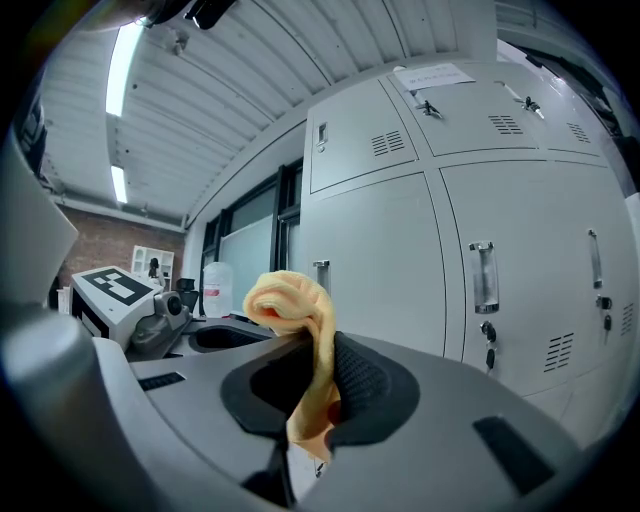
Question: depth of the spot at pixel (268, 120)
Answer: The spot at pixel (268, 120) sits about 4.3 feet away.

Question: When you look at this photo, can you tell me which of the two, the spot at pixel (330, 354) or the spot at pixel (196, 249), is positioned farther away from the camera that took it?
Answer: The farther one is the spot at pixel (196, 249).

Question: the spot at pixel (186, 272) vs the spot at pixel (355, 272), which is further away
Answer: The spot at pixel (186, 272), I'd say.

